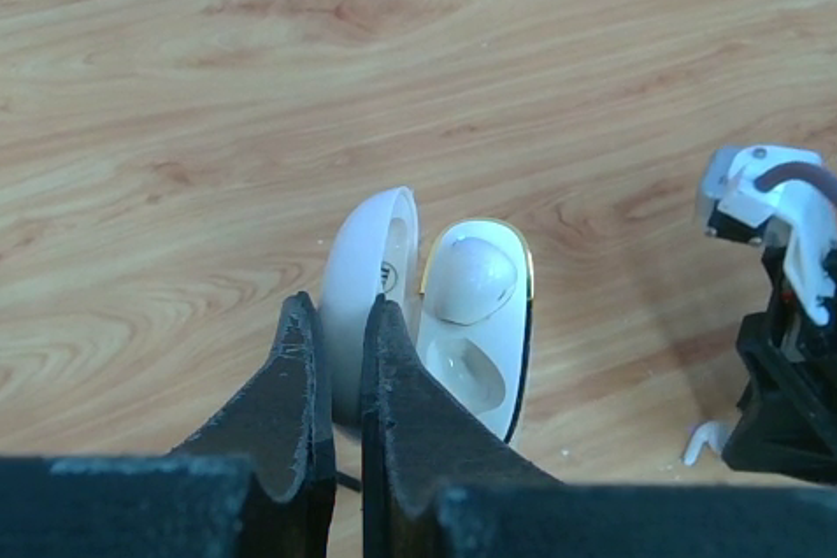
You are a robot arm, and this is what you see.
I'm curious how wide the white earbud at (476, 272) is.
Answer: approximately 0.7 inches
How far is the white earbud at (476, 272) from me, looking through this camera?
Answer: approximately 5.9 inches
